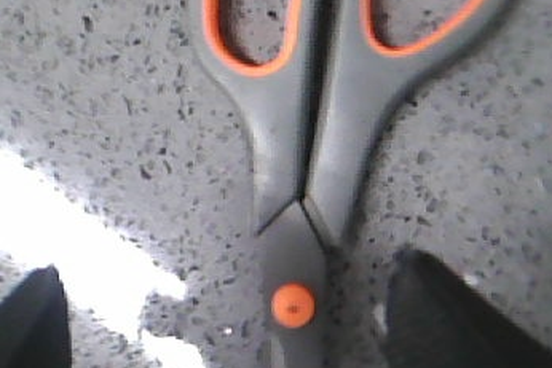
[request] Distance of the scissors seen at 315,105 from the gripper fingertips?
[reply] 8.1 cm
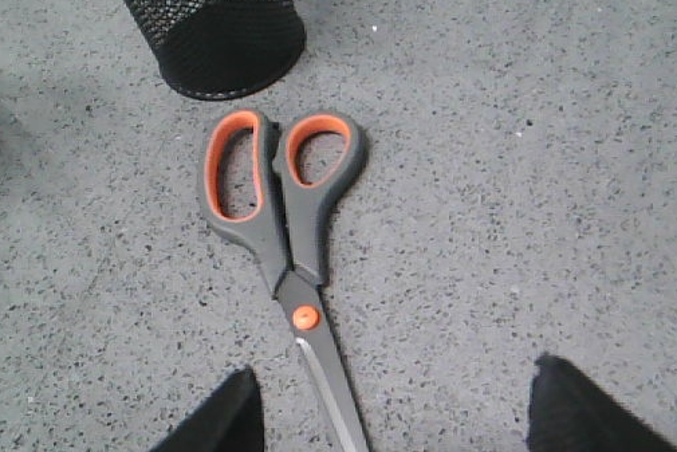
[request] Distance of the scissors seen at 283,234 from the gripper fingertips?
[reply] 17.5 cm
